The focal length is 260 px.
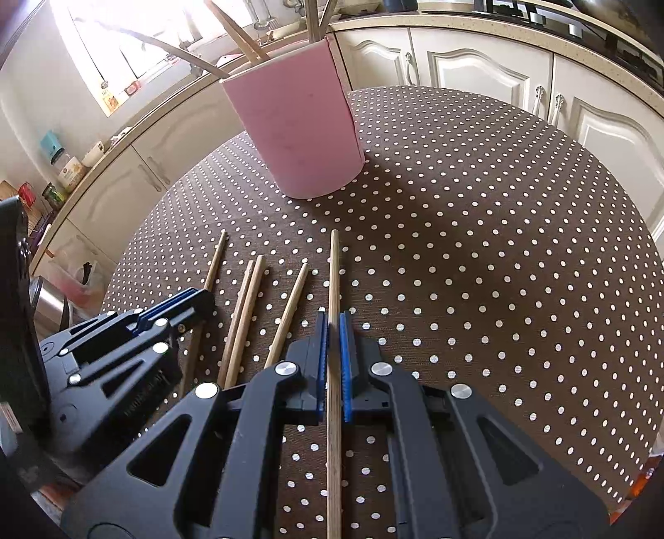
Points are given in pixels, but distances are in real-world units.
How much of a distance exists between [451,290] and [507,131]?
0.186 meters

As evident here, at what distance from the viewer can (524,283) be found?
112 mm

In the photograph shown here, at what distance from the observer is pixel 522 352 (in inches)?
3.68

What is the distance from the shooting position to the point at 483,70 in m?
0.403

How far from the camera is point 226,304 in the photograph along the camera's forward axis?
162mm

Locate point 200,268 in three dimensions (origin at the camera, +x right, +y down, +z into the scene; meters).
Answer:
(-0.110, 0.011, 0.191)

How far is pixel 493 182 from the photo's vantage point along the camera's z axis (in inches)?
6.15

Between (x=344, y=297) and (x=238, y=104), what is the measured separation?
138mm

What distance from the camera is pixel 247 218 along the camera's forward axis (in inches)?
8.21

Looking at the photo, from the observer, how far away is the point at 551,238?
0.119 m

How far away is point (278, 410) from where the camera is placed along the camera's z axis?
63mm

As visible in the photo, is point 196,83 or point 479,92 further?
point 196,83

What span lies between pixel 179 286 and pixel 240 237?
0.070 metres

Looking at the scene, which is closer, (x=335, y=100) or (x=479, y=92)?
(x=335, y=100)

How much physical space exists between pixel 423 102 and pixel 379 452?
0.324 metres

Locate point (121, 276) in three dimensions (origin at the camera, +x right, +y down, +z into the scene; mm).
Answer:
(-262, 26, 233)

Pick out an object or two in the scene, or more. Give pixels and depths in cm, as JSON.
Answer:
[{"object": "pink cup", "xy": [297, 133], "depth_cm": 15.3}]

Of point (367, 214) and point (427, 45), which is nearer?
point (367, 214)
